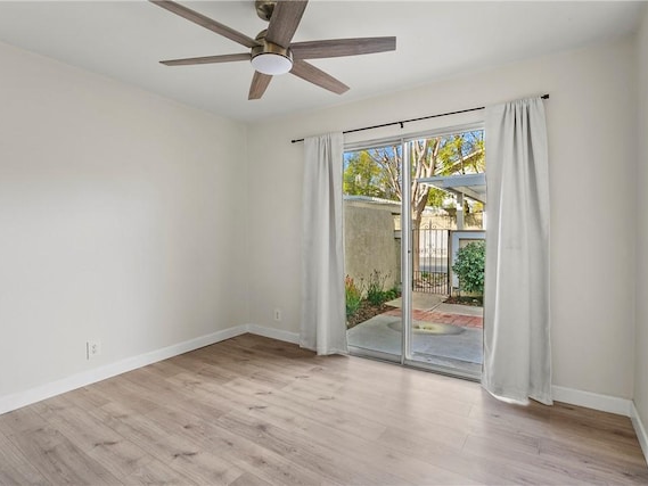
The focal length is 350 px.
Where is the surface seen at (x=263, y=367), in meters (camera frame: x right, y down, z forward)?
(-0.57, 1.16, 3.31)

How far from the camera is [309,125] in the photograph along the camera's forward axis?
386 cm

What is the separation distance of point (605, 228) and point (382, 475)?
218 cm

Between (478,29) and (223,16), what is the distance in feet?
5.28

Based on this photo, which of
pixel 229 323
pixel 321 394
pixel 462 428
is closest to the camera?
pixel 462 428

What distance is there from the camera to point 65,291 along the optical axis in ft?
9.12

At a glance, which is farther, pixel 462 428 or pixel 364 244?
pixel 364 244

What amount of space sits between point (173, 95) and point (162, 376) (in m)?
2.60

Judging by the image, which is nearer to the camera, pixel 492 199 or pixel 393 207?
pixel 492 199

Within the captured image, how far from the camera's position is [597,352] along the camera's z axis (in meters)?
2.48

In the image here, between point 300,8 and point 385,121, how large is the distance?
195 centimetres

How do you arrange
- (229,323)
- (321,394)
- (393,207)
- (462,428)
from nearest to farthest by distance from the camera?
1. (462,428)
2. (321,394)
3. (393,207)
4. (229,323)

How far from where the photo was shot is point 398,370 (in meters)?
3.22

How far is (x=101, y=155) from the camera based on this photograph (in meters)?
2.99

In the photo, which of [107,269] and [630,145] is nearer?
[630,145]

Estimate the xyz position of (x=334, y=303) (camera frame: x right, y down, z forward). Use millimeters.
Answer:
(105, 624, 3657)

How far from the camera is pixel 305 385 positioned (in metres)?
2.92

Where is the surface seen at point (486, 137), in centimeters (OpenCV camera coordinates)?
(129, -84, 280)

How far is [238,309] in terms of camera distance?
4292 mm

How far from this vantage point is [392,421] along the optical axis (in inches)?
92.3

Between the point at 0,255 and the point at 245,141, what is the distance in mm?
2673

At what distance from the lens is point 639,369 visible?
2221 mm

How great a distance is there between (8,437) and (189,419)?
1.06 meters
